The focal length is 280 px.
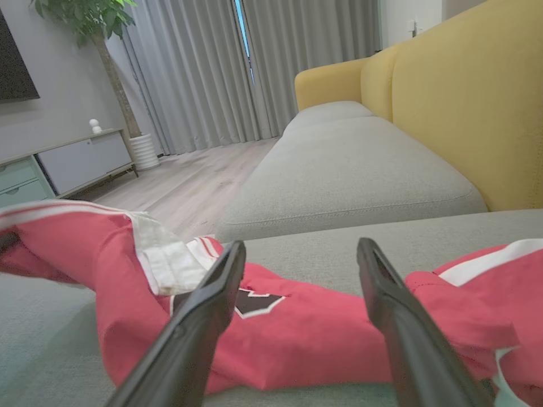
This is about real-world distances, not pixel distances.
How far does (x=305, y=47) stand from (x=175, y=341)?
3.661 metres

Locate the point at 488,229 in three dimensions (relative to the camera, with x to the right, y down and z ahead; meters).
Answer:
(0.264, 0.030, 0.312)

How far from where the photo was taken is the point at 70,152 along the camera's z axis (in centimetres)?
229.7

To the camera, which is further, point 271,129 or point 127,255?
point 271,129

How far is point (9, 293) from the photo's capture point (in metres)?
0.426

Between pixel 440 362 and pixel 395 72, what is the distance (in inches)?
59.20

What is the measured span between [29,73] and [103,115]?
0.736 m

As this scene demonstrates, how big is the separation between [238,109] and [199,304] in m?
3.769

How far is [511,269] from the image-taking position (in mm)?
176

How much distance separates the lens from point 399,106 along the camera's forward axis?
48.97 inches

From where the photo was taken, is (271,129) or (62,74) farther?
(271,129)

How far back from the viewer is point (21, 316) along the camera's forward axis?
34.3 centimetres

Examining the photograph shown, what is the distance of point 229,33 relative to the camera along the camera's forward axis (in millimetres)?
3337

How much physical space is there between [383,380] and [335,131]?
1.020 m

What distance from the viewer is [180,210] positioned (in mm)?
1778

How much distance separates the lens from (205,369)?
68mm

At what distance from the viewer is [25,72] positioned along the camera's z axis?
231.1 centimetres

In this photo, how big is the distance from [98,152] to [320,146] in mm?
2350

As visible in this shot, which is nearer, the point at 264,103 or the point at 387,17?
the point at 387,17

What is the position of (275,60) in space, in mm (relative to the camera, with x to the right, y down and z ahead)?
(56, -1646, 3344)

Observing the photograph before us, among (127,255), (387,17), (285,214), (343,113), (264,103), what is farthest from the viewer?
(264,103)

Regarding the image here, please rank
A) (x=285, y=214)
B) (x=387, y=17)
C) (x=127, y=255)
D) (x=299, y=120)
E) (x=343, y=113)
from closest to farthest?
1. (x=127, y=255)
2. (x=285, y=214)
3. (x=343, y=113)
4. (x=299, y=120)
5. (x=387, y=17)

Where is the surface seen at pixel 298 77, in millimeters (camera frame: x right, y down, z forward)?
(257, -1156, 2650)
